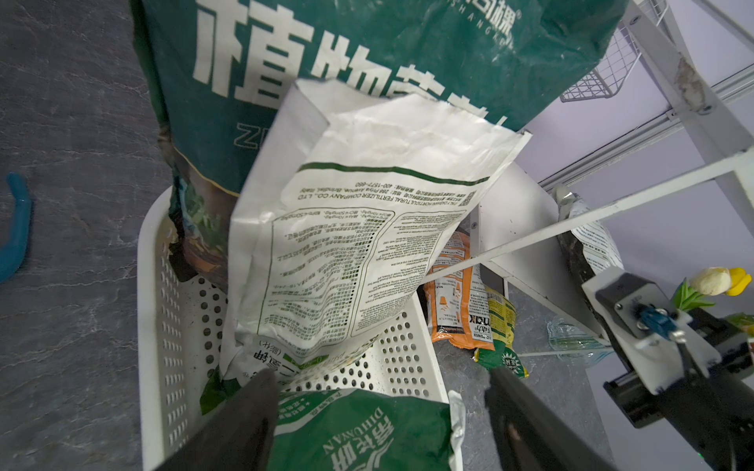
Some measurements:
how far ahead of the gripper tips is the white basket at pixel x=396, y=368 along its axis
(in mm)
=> 159 mm
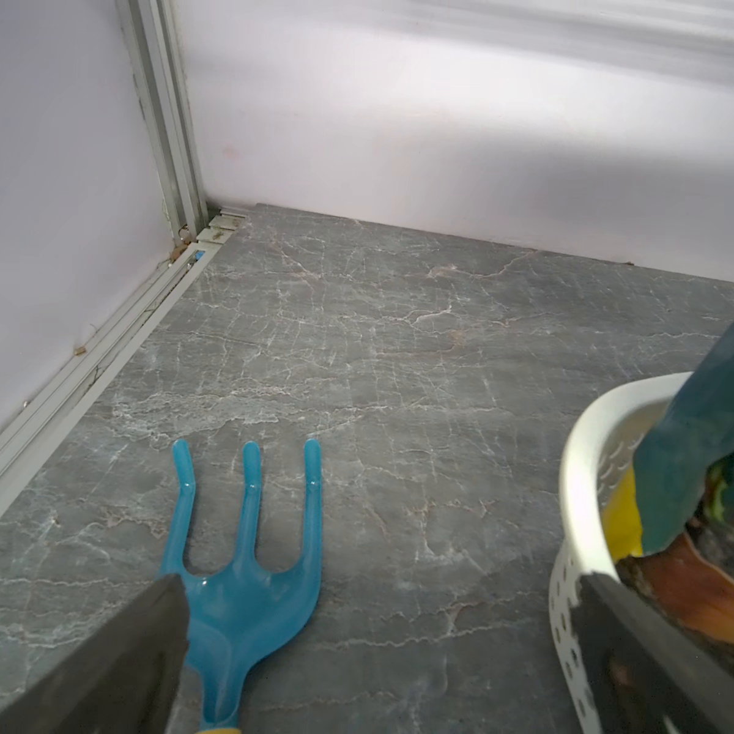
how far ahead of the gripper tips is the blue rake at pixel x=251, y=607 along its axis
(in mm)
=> 50 mm
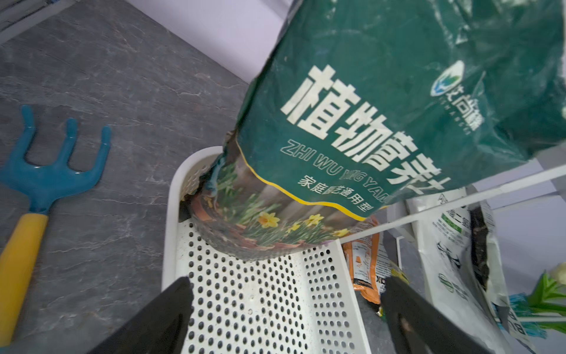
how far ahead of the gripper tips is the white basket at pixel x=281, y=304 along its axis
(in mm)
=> 126 mm
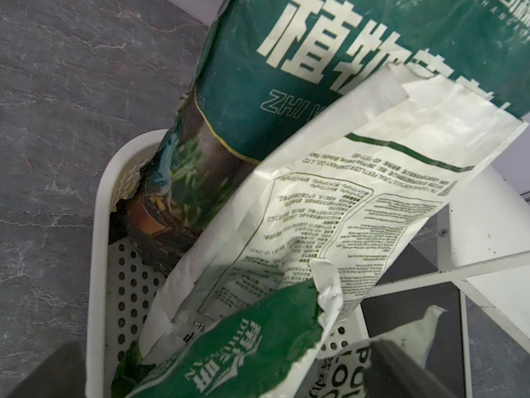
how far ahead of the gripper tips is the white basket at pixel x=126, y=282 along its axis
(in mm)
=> 166 mm
